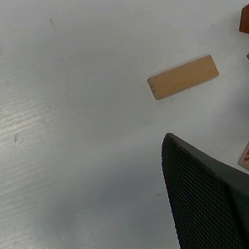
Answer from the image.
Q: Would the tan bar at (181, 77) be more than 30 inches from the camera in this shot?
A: nope
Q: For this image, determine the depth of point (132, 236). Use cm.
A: Close to 35.8 centimeters.
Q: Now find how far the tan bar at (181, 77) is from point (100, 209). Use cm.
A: Best guess: 16.7 centimeters.
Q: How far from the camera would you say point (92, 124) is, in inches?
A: That's 14.1 inches.
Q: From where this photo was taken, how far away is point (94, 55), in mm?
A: Point (94, 55) sits about 364 millimeters away.
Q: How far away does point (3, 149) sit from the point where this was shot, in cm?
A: Around 33.8 centimeters.
